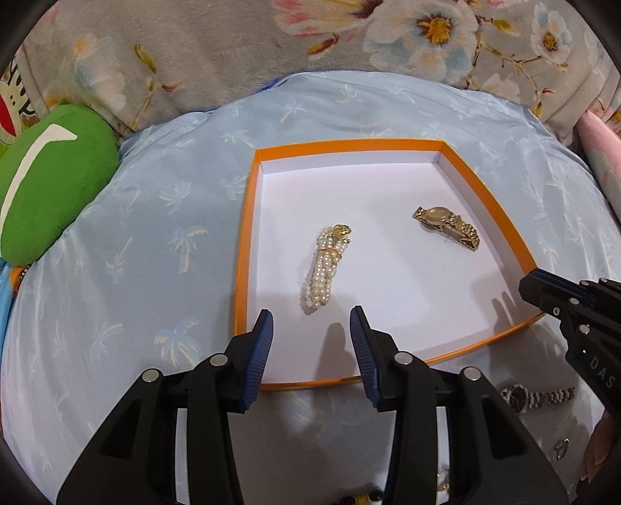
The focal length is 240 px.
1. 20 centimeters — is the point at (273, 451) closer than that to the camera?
yes
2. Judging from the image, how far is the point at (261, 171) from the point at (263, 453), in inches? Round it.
9 inches
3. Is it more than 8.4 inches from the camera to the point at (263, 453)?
no
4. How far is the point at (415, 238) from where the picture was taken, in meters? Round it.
0.18 meters
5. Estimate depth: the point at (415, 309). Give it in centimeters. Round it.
14 centimeters
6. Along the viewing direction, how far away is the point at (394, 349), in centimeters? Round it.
8 centimeters
